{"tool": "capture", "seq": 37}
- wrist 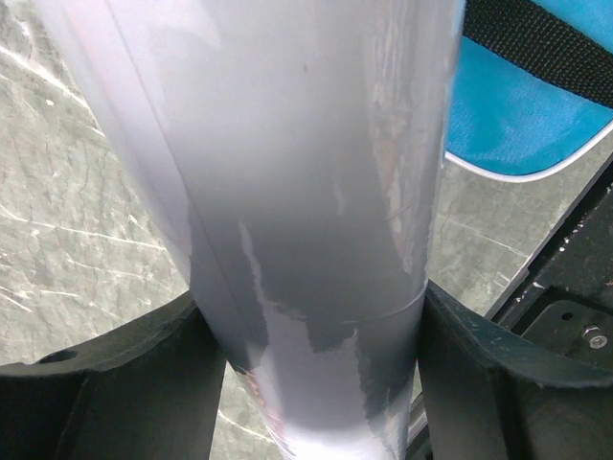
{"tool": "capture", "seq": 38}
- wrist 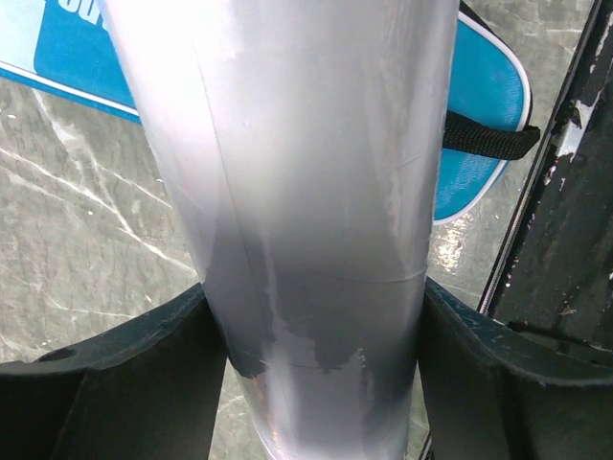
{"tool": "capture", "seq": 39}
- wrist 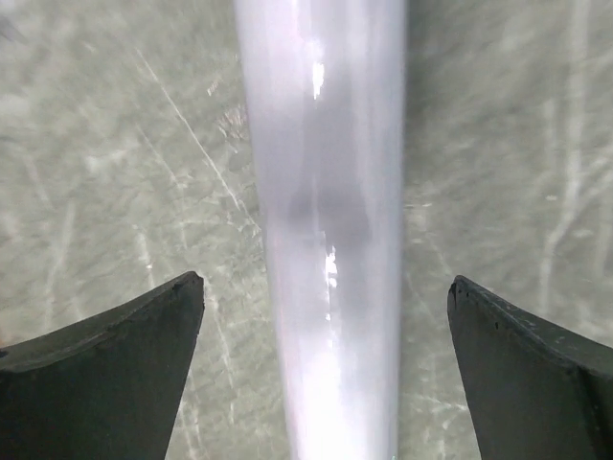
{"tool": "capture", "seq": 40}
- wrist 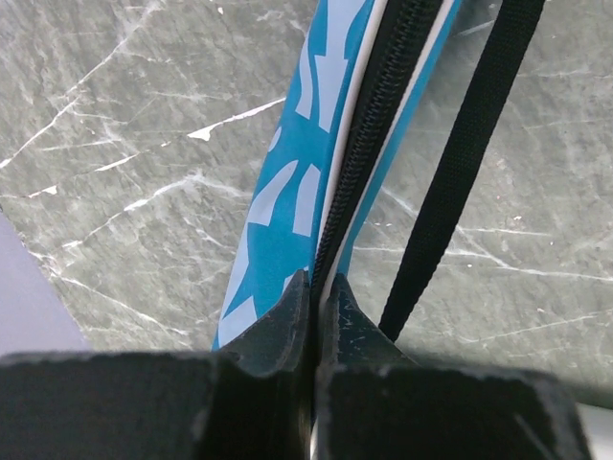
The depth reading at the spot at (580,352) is 294 millimetres.
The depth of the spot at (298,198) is 167 millimetres.
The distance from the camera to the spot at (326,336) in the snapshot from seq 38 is 92 millimetres.
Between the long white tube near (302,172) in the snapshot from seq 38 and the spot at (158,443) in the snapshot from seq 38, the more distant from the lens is the spot at (158,443) in the snapshot from seq 38.
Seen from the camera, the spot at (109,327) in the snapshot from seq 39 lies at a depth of 96 millimetres.
